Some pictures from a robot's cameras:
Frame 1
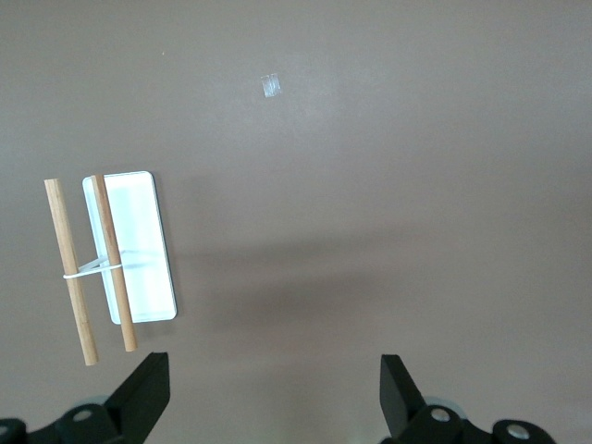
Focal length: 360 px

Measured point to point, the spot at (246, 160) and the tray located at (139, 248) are 8.8 inches apart.
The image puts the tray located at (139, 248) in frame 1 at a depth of 22.5 inches.
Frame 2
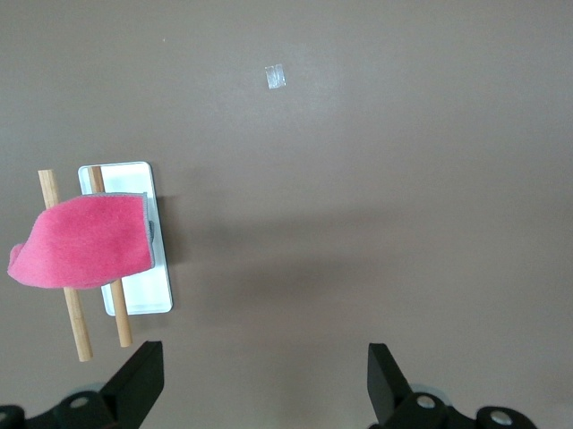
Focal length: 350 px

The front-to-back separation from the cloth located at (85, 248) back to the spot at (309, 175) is 6.1 inches.
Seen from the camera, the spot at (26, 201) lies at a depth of 20.9 inches.
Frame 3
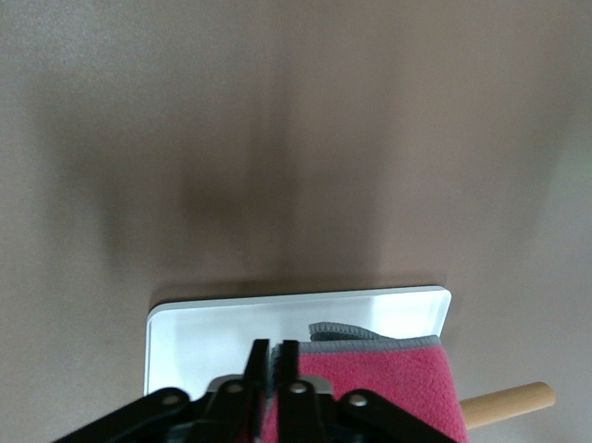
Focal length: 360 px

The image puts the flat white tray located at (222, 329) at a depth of 9.3 inches.
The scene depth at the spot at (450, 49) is 9.5 inches.
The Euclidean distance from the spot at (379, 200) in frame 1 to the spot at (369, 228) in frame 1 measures 1.8 inches.
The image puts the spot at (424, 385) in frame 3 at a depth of 6.5 inches.
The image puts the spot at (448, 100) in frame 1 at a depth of 21.0 inches.
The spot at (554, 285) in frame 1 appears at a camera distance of 22.9 inches.
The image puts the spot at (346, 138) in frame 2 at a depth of 20.2 inches.
